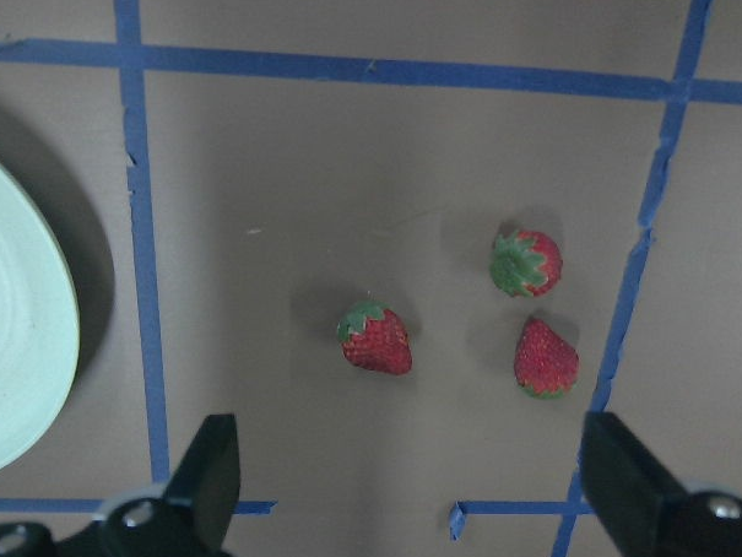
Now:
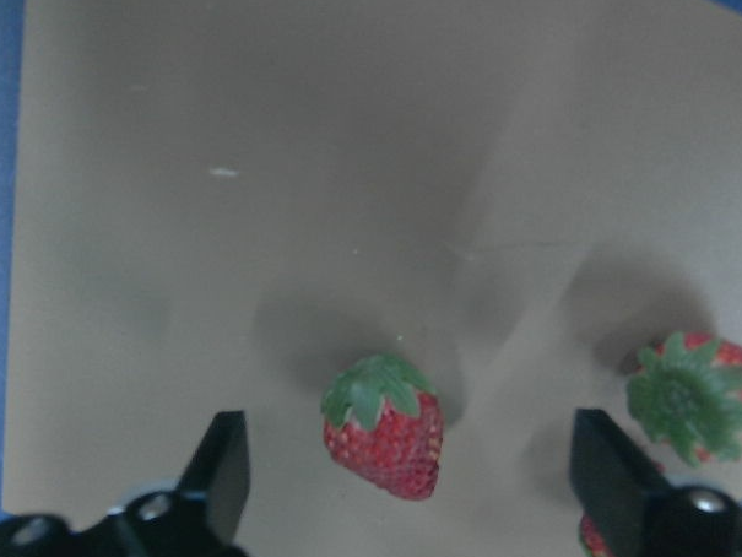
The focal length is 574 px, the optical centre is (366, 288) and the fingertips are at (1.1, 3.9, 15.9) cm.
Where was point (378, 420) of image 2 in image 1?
[365, 326]
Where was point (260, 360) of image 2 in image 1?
[299, 329]
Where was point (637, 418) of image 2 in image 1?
[499, 287]
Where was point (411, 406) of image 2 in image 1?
[379, 315]
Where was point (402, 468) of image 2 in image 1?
[386, 348]
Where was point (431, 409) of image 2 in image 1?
[392, 316]
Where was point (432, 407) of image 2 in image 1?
[392, 316]
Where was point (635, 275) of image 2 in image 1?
[469, 215]
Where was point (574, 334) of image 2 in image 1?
[456, 259]
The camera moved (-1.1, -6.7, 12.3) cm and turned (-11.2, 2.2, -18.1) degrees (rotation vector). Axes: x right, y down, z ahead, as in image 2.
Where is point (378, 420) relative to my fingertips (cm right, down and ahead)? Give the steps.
Match in image 1: (365, 326)
Lens distortion: small
Without the rotation = (365, 326) rotated by (11.2, -2.2, 18.1) degrees = (349, 209)
Disparity in y = 209 - 420 = -211 px
Pixels from centre = 209 - 288 = -79 px
Depth = (focal length * move down - pixels from centre * move ahead) / disparity = (574 * (-6.7) - (-79) * 12.3) / (-211) = (-3845.8 - (-971.7)) / (-211) = -2874.1 / (-211) = 13.6 cm
Right of the camera = (x - centre x) * depth / focal length = (378 - 366) * 13.6 / 574 = 0.3 cm
Down from the camera = (y - centre y) * depth / focal length = (420 - 288) * 13.6 / 574 = 3.1 cm
From the fingertips = (right, down, depth) - fingertips = (0.3, 3.1, 13.6) - (1.1, 3.9, 15.9) = (-0.8, -0.8, -2.3) cm
Would closing now pinch that exact spot? maybe
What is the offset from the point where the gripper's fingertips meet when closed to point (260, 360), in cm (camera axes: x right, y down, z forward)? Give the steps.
Match in image 1: (299, 329)
Lens distortion: small
Without the rotation = (299, 329) rotated by (11.2, -2.2, 18.1) degrees = (284, 191)
Disparity in y = 191 - 360 = -169 px
Pixels from centre = 191 - 288 = -97 px
Depth = (focal length * move down - pixels from centre * move ahead) / disparity = (574 * (-6.7) - (-97) * 12.3) / (-169) = (-3845.8 - (-1193.1)) / (-169) = -2652.7 / (-169) = 15.7 cm
Right of the camera = (x - centre x) * depth / focal length = (260 - 366) * 15.7 / 574 = -2.9 cm
Down from the camera = (y - centre y) * depth / focal length = (360 - 288) * 15.7 / 574 = 2.0 cm
From the fingertips = (right, down, depth) - fingertips = (-2.9, 2.0, 15.7) - (1.1, 3.9, 15.9) = (-4.0, -1.9, -0.2) cm
Would closing now pinch that exact spot? no
